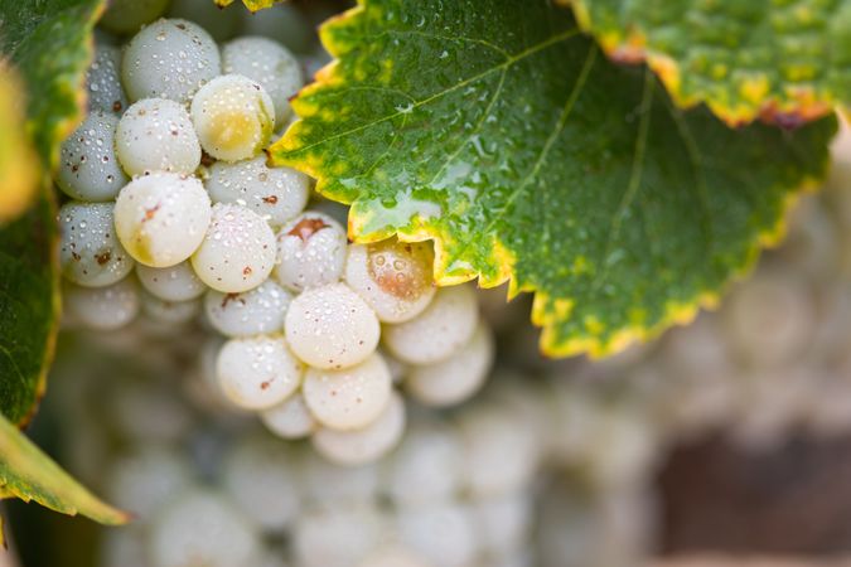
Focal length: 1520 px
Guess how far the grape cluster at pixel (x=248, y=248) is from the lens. 22.0 cm.
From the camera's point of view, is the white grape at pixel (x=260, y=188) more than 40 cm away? No.
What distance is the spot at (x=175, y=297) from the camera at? 22.8 cm.
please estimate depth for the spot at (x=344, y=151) 22.2 cm.
